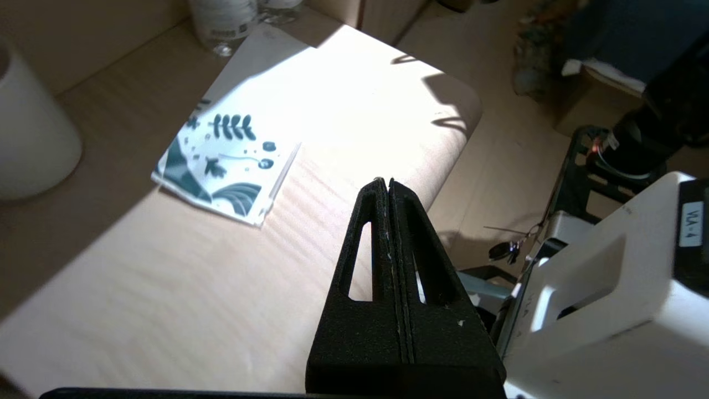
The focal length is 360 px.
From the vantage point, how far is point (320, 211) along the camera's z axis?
1.058 ft

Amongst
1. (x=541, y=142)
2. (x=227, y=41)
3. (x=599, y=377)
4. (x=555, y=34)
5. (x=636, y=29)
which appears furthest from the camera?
(x=555, y=34)

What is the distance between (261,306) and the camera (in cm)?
27.5

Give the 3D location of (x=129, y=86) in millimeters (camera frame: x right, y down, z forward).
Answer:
(-235, -123, 367)

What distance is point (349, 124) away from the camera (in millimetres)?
379

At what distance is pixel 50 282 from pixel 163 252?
3.08 inches

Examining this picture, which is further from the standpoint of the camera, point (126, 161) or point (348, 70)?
point (348, 70)

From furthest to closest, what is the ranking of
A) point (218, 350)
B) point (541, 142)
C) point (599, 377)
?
point (541, 142) → point (599, 377) → point (218, 350)

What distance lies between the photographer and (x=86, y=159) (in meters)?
0.317

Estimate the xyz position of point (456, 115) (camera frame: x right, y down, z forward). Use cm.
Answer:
(11.4, -10.3, 41.1)

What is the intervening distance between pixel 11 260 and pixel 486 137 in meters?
1.462

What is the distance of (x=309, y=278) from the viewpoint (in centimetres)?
29.1

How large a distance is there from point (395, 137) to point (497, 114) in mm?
1316

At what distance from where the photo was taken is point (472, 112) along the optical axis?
0.429 m

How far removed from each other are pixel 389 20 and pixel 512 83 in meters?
0.650

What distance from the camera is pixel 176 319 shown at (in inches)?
10.29

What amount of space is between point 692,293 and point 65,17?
0.530 meters

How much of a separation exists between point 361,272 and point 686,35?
129.9cm

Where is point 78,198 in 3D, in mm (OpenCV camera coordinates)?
(-234, -6, 297)

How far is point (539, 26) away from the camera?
1769 millimetres

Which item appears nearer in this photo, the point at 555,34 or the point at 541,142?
the point at 541,142

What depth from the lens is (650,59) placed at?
111.1cm
